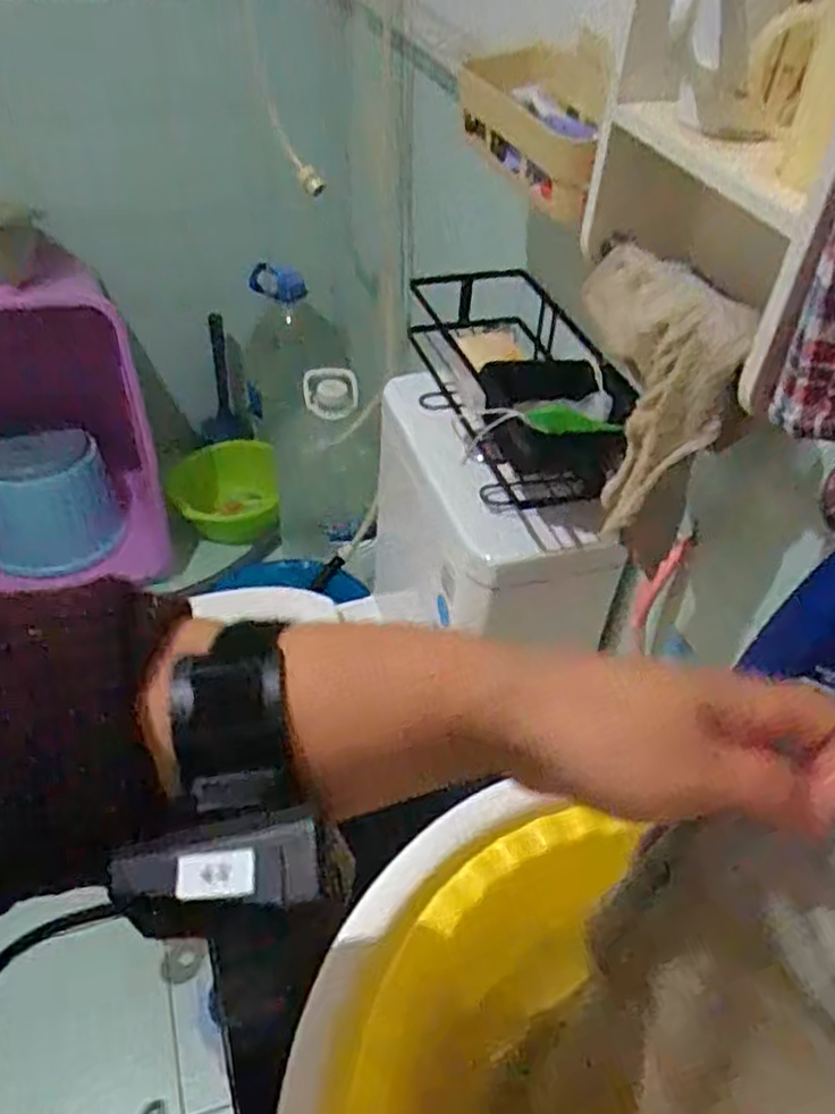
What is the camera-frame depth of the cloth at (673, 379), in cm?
60.9
